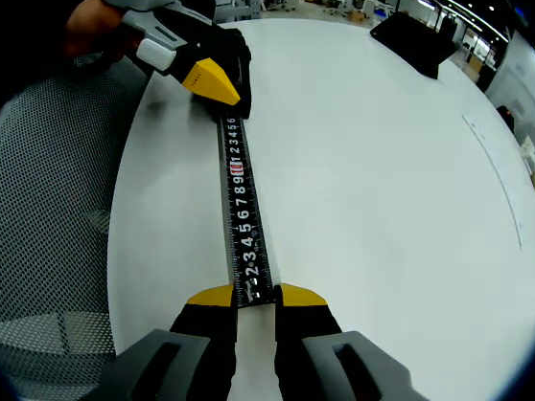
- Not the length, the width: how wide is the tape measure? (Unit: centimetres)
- 2.3 centimeters
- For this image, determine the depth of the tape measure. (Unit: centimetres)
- 11.8 centimeters
